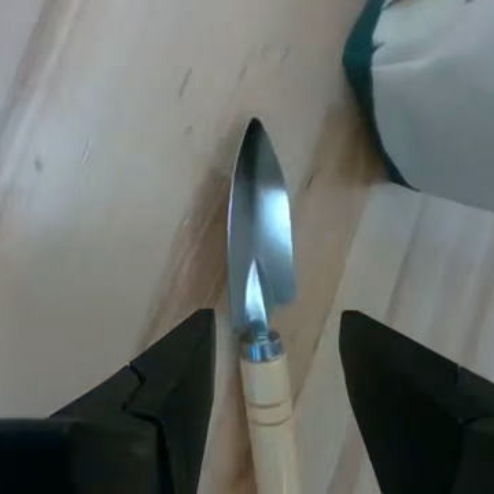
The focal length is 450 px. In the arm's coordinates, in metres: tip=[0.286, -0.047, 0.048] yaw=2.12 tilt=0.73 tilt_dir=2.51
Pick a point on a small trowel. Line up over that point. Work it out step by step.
Small trowel: at (260, 297)
Spot straight below the gripper: (183, 300)
Offset right in the image ≈ 0.026 m
Offset up in the image ≈ -0.002 m
Image right, in the arm's axes = (cos(yaw), sin(yaw)) = (cos(2.12), sin(2.12)) = (-0.522, 0.853)
Image up, in the arm's axes = (-sin(yaw), cos(yaw)) = (-0.853, -0.522)
Move = offset right × image right + offset up × image up = 0.026 × (-0.522, 0.853) + (-0.002) × (-0.853, -0.522) = (-0.012, 0.023) m
Goal = tip + move = (0.286, -0.047) + (-0.012, 0.023) = (0.274, -0.024) m
Length of the move = √((-0.012)² + 0.023²) = 0.026 m
Lined up before moving (within 0.02 m)? 0.026 ≥ 0.02, so no
